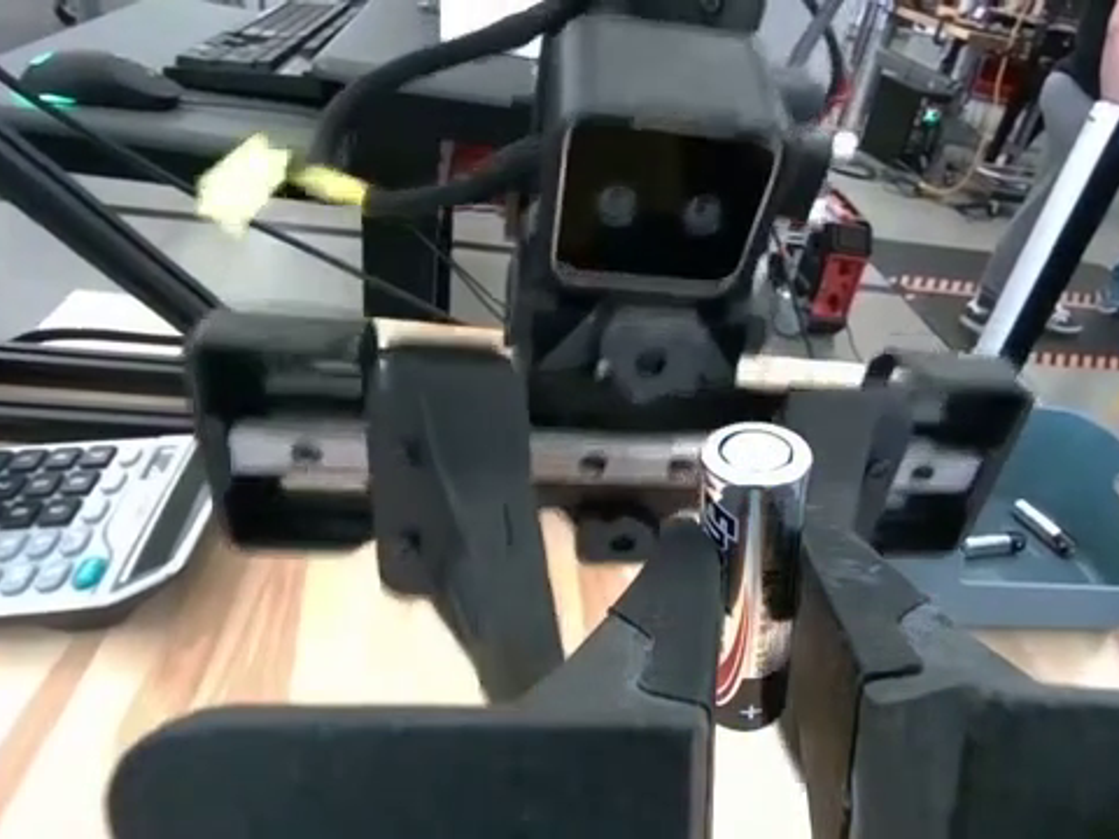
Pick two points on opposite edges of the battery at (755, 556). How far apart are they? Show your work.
Real size ~ 4.1 cm
Edge pixels: (755, 422), (755, 728)
Apparent size = 728 - 422 = 306 px
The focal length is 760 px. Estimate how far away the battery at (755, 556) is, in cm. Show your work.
Distance = focal length * real size / apparent size = 760 * 4.1 / 306 = 10.2 cm
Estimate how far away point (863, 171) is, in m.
4.536
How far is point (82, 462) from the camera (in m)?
0.390
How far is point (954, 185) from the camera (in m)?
4.424
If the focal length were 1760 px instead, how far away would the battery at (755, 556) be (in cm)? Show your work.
Distance = focal length * real size / apparent size = 1760 * 4.1 / 306 = 23.6 cm
